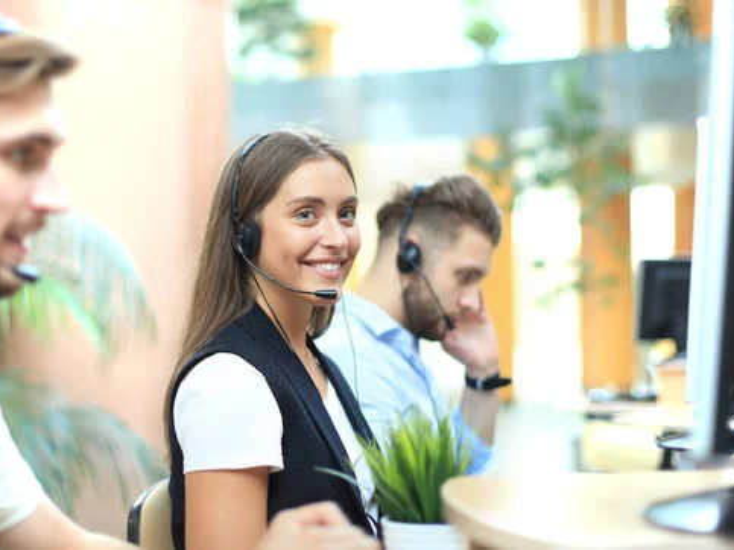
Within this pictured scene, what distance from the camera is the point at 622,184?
32.1ft

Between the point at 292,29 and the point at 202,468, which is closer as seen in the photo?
the point at 202,468

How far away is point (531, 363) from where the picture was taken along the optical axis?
1312 centimetres

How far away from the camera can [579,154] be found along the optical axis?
9716 mm

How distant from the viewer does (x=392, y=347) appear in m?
2.65

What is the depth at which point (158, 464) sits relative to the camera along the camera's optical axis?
336 cm

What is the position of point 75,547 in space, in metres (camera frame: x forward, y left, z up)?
(1.29, 0.34, -0.32)

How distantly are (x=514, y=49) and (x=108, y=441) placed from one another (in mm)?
8418

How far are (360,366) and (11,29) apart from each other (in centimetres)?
149

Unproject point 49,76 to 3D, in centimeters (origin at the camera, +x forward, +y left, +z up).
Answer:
(111, 32, 20)

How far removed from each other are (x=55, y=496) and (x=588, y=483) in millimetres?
1847

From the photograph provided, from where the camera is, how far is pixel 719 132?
3.79 feet

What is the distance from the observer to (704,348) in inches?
45.6

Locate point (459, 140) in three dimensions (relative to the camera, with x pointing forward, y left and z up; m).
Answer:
(10.62, -0.88, 1.28)

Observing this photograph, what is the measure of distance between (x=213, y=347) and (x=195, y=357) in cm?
4

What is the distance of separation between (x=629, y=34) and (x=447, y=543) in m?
11.8

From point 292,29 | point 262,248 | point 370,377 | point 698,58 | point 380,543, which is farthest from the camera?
point 292,29

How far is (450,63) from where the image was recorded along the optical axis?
34.5 ft

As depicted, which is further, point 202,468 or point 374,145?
point 374,145

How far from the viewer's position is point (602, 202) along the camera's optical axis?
9986 mm

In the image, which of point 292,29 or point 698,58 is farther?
point 292,29

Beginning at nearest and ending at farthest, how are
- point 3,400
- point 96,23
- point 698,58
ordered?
point 3,400 → point 96,23 → point 698,58

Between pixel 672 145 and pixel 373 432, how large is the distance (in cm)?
914
